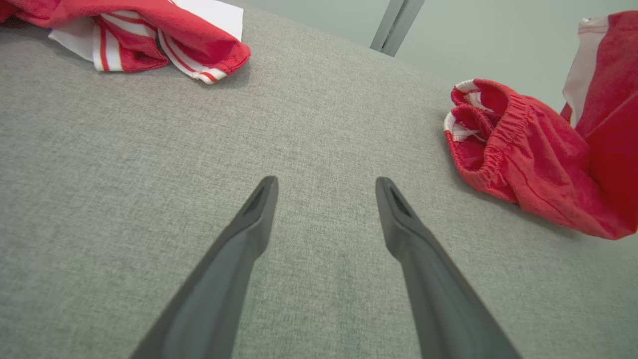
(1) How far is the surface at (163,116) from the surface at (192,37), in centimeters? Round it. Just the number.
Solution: 6
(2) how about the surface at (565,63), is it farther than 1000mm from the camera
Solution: no
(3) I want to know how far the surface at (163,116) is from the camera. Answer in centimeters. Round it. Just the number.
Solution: 16
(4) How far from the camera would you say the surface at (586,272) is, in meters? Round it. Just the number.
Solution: 0.19
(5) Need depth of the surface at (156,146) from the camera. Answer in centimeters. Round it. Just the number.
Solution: 15
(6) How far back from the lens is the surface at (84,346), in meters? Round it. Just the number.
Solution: 0.09
